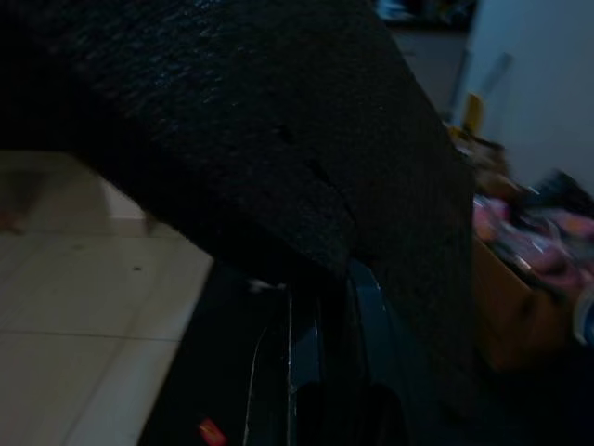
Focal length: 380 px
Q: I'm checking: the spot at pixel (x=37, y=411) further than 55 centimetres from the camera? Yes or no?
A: Yes.
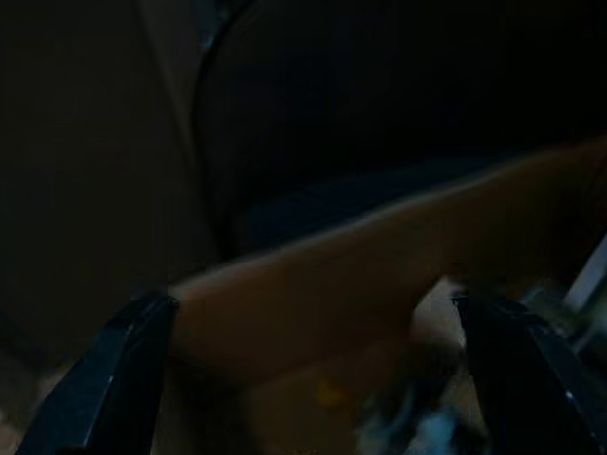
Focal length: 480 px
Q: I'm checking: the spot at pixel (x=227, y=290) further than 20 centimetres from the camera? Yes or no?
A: Yes.
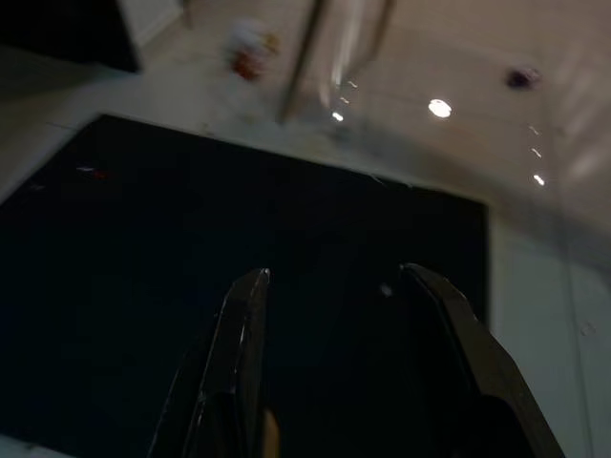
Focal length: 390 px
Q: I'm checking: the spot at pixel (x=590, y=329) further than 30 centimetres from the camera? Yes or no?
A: Yes.
